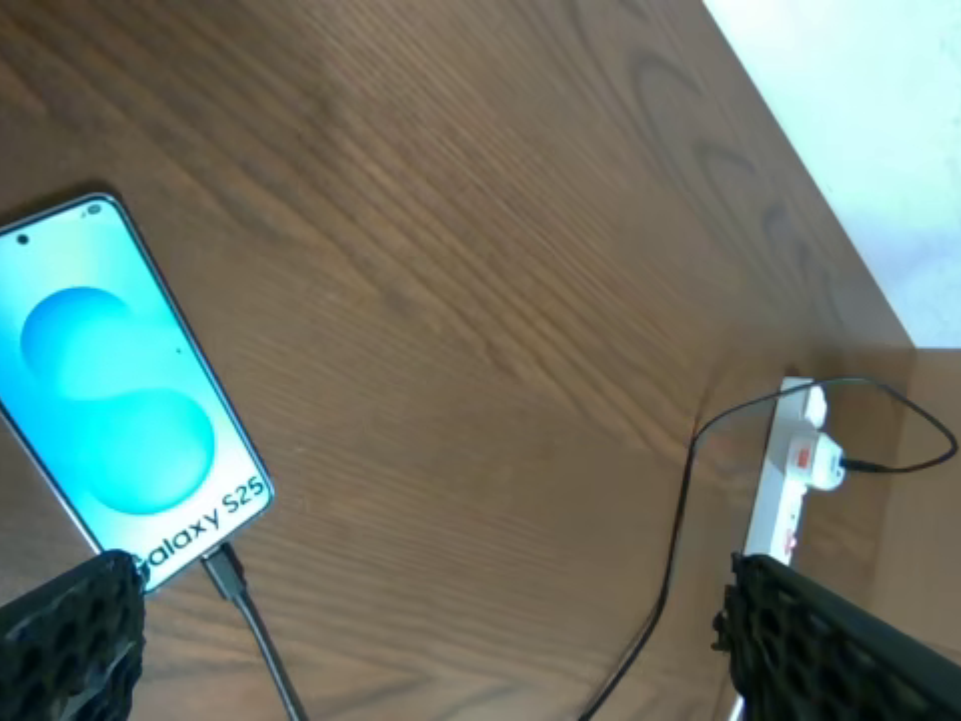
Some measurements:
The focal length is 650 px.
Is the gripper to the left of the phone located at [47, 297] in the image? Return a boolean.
False
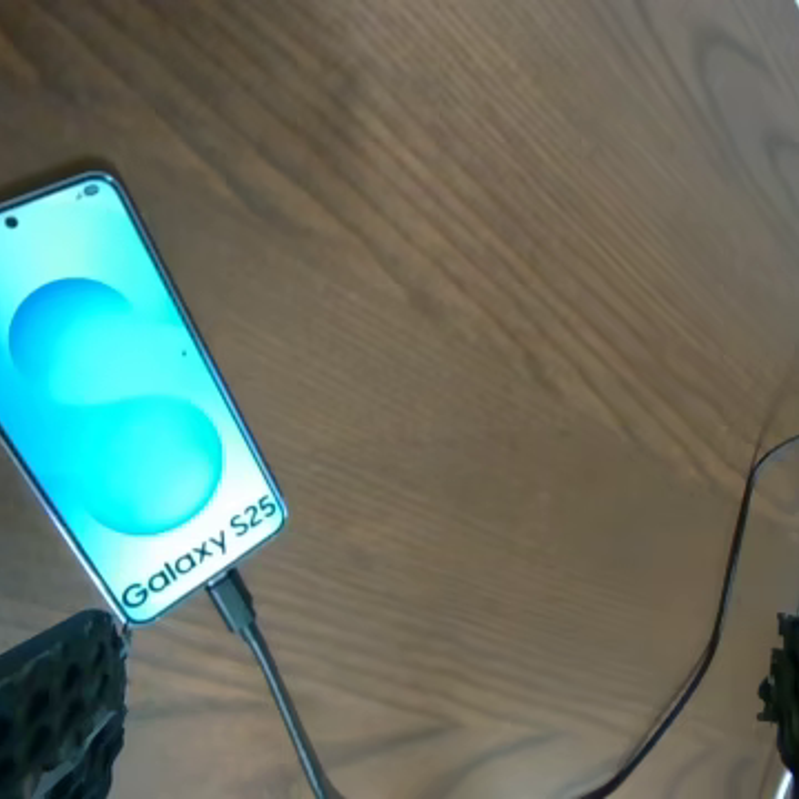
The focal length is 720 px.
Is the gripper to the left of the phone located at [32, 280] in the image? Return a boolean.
False
